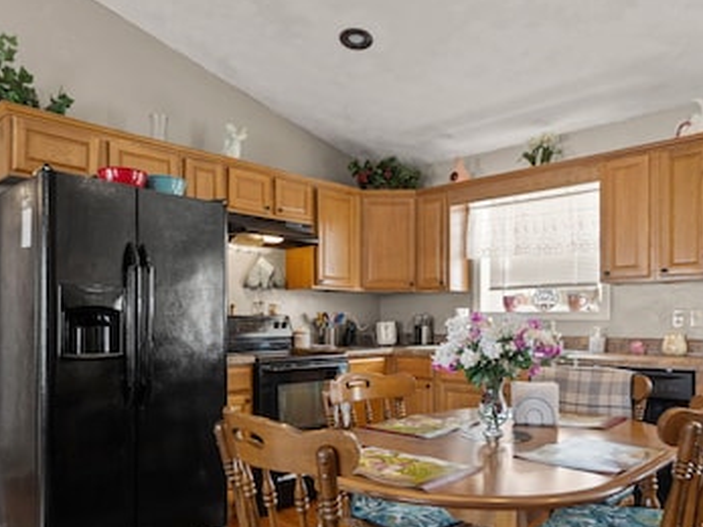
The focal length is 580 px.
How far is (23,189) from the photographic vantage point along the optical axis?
266 cm

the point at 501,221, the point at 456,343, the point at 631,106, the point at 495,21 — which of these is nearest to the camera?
the point at 456,343

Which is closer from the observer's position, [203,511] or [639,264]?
[203,511]

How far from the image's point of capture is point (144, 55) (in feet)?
12.7

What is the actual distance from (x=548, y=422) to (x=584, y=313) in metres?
2.23

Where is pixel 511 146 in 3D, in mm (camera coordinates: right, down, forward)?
(1245, -886, 4703)

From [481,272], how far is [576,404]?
86.6 inches

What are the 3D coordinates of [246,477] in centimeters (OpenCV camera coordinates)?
(-25, 51, 133)

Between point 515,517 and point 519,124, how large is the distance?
137 inches

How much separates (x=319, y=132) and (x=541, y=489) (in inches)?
157

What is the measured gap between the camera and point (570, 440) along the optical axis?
1.92 m

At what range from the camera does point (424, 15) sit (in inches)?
132

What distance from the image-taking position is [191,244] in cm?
299

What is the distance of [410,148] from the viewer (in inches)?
197

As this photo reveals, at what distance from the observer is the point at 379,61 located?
151 inches

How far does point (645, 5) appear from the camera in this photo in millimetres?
3008

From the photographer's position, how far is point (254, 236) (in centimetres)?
419

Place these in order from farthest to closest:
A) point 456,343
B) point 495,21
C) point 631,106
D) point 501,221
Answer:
point 501,221, point 631,106, point 495,21, point 456,343

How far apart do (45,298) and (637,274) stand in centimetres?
333

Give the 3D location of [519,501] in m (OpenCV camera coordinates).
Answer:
(0.38, 0.54, 1.28)

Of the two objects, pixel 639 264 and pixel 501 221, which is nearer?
pixel 639 264

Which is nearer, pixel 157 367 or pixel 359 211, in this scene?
pixel 157 367

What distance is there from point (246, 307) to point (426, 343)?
5.29 ft
